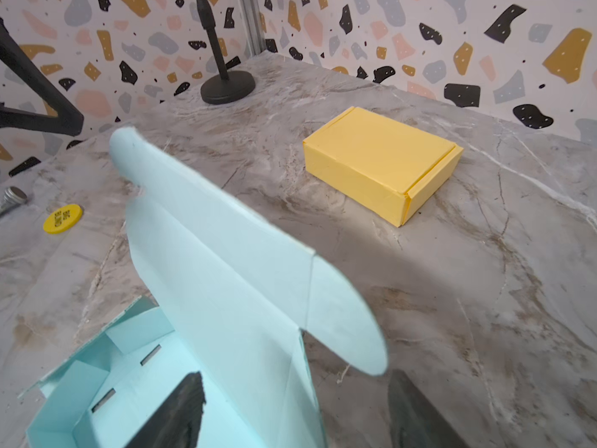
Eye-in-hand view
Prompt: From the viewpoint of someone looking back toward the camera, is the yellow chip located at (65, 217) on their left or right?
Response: right

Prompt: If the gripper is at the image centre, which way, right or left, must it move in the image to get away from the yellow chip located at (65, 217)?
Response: right

